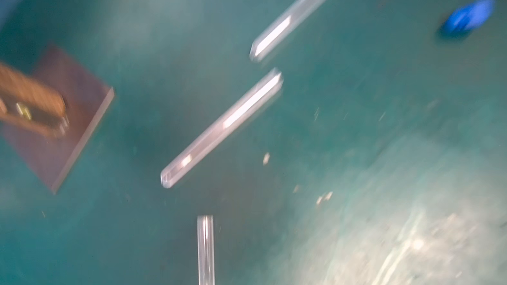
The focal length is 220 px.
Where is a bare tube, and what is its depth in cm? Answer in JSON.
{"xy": [267, 87], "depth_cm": 20.7}
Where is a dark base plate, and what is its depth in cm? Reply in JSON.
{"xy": [50, 155], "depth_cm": 26.7}
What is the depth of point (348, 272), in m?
0.175
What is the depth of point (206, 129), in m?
0.219
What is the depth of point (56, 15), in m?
0.294
